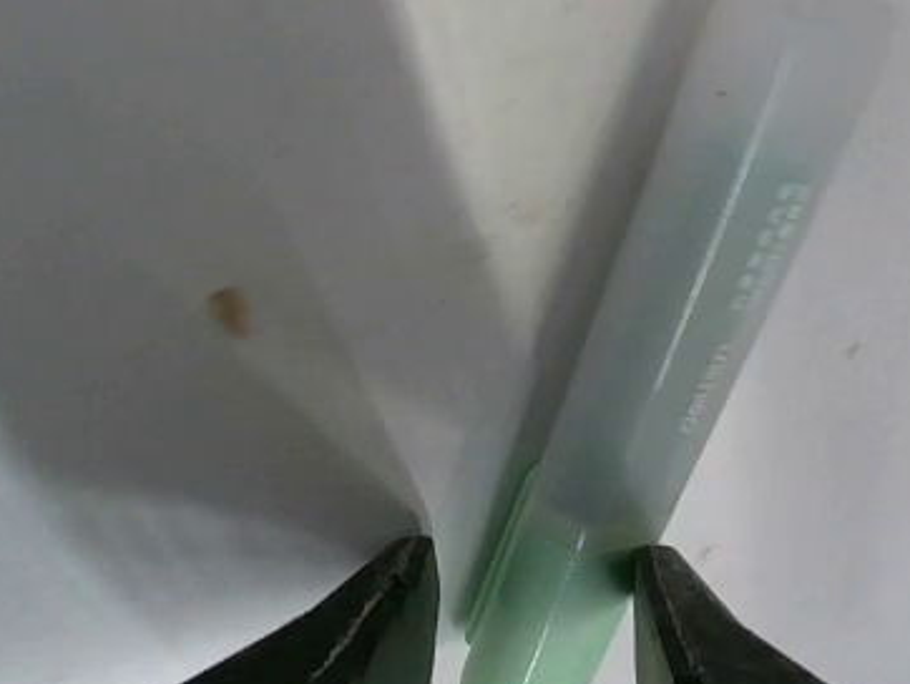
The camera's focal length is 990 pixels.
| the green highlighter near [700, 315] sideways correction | Right by 22 mm. |
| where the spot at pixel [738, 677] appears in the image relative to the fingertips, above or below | Below. |
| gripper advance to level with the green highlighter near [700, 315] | 10 mm. |
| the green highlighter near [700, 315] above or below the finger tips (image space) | Above. |
